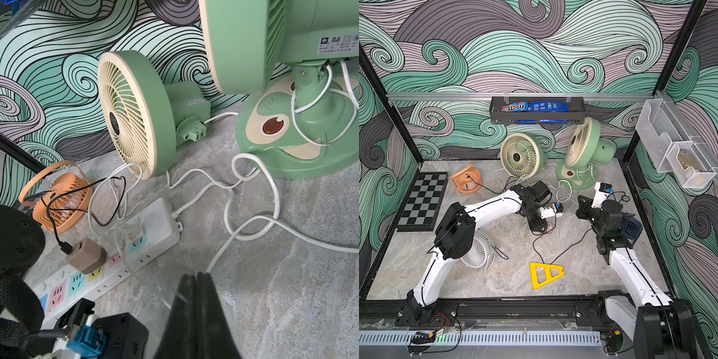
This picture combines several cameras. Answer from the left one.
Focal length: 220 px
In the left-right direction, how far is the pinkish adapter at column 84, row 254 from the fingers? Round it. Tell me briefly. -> My estimate is 17 centimetres left.
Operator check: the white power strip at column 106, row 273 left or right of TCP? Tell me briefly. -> Left.
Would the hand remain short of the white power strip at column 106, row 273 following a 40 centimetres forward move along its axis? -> No.
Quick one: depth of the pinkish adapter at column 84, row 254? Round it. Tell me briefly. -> 35 centimetres, roughly.
